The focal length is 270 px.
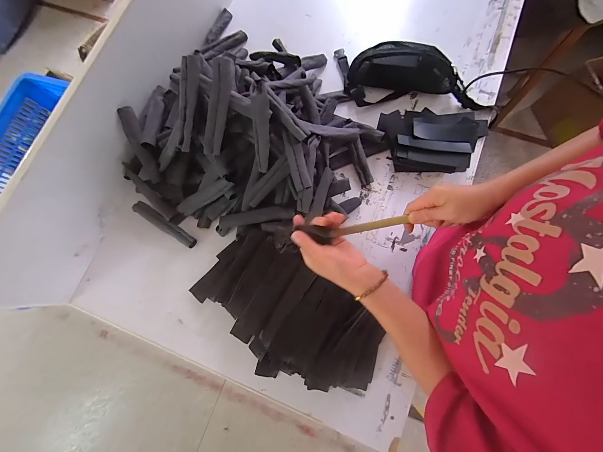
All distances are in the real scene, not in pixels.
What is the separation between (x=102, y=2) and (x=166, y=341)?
8.083 feet

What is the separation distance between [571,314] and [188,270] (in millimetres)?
703

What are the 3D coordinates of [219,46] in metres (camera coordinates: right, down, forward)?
(-0.243, -0.532, 0.788)

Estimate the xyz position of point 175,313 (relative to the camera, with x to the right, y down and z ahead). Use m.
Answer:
(-0.316, 0.220, 0.669)

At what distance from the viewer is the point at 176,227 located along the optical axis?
0.695m

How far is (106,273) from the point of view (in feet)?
2.318

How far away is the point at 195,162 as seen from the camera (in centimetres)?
68.3

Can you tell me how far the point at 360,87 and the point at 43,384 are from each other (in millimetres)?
2114

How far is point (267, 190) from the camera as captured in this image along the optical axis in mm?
626

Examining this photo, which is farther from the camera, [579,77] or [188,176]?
[579,77]

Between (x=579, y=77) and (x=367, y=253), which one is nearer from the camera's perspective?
(x=367, y=253)

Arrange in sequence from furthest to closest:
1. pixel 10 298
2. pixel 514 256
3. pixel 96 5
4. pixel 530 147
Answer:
pixel 96 5, pixel 530 147, pixel 10 298, pixel 514 256

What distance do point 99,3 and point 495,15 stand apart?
245.6 centimetres

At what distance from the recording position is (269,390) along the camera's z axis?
617 millimetres

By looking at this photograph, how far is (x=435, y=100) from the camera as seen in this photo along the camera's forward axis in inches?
30.05

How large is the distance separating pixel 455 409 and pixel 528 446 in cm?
11.3

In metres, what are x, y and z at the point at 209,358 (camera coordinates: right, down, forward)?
(-0.220, 0.316, 0.633)

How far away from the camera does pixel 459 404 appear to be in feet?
1.010

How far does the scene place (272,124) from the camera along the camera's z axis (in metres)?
0.600

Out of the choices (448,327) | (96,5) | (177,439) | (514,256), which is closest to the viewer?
(514,256)

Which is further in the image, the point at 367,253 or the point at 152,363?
the point at 152,363

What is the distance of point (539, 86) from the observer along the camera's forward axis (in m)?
1.415

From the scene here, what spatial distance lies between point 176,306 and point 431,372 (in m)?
0.586
